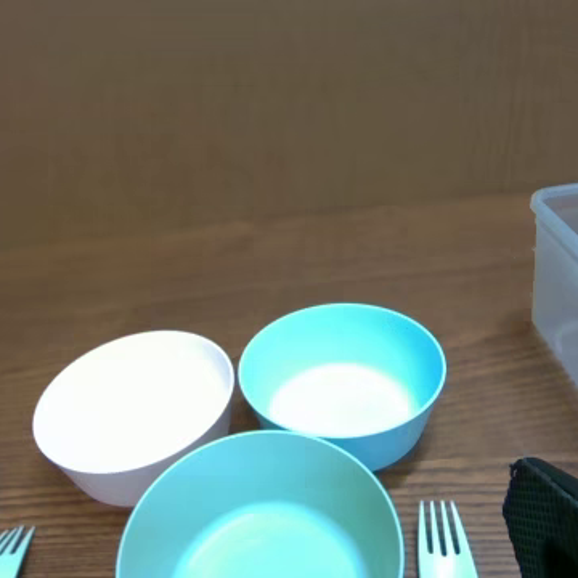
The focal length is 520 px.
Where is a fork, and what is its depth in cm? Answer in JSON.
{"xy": [5, 553], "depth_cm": 27.1}
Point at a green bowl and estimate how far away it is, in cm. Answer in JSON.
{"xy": [270, 506], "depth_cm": 27.3}
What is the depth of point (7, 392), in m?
0.404
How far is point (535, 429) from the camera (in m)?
0.303
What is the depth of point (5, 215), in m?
0.624
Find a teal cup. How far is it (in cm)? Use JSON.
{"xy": [344, 362], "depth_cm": 37.0}
